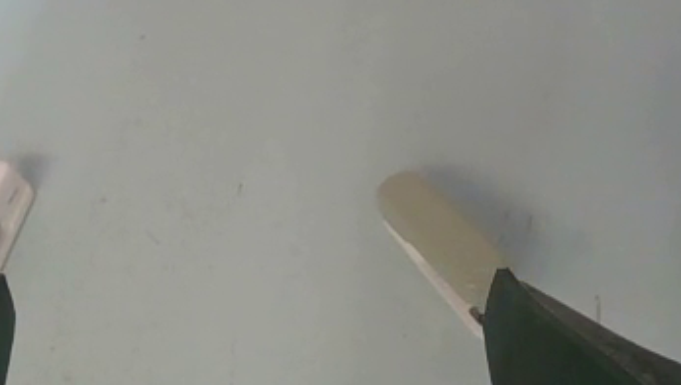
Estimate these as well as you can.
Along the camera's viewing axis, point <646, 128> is 53 cm out.
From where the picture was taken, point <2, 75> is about 70 cm away.
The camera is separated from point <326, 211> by 54 cm.
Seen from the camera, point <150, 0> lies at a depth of 71 cm.
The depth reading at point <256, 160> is 58 cm.
